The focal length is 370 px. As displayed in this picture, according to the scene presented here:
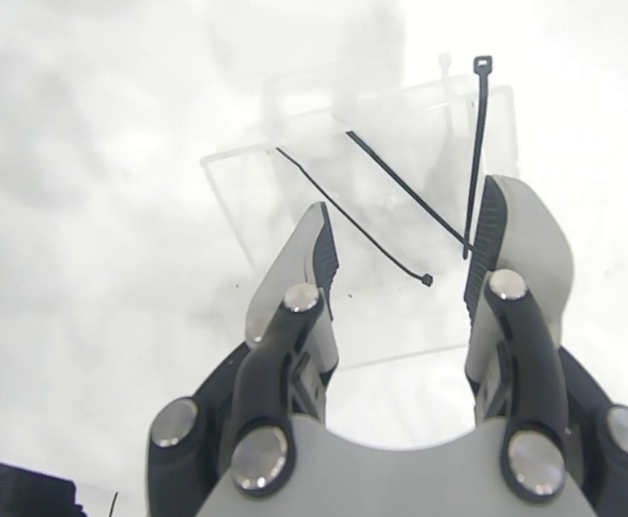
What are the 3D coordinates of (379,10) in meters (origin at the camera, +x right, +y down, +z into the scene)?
(0.022, -0.087, 0.113)

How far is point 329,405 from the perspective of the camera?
21.9 centimetres

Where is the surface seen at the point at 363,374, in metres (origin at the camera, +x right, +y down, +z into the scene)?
(0.029, 0.060, 0.203)

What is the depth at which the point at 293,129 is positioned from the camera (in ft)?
0.46

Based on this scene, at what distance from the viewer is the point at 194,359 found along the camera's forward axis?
216mm

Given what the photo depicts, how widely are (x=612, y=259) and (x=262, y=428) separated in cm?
16.4

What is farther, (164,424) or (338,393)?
(338,393)

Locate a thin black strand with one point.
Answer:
(110,515)

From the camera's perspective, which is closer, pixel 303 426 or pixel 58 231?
pixel 303 426

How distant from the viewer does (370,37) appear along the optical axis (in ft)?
0.39

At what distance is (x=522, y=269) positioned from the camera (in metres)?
0.08

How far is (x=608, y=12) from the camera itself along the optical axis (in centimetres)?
9.6

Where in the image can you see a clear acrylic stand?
(255, 194)

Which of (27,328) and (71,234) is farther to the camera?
(27,328)

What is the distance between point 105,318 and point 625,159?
24.9 centimetres

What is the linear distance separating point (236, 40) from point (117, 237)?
0.10 metres

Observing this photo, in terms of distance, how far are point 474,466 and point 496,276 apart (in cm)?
3.8

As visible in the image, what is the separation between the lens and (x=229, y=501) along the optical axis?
6.8cm

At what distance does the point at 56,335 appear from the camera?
0.725 feet
